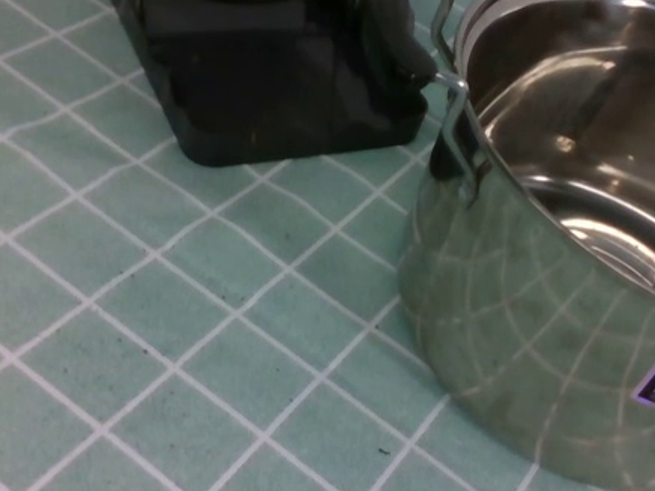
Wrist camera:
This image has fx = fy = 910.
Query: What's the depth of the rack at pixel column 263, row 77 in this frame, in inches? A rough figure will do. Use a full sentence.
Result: In this image, the depth of the rack at pixel column 263, row 77 is roughly 20 in.
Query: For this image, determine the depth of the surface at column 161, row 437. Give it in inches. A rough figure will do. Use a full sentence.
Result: From the viewpoint of this photo, the surface at column 161, row 437 is 14 in away.
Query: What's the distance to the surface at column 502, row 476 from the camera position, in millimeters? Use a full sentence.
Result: The range from the camera to the surface at column 502, row 476 is 382 mm.
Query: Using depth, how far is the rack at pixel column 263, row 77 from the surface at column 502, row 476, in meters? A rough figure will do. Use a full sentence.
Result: The segment joining the rack at pixel column 263, row 77 and the surface at column 502, row 476 has a length of 0.26 m.
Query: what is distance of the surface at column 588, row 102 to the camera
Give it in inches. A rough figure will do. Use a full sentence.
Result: The surface at column 588, row 102 is at a depth of 19 in.
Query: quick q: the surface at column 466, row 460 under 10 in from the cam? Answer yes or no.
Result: No.
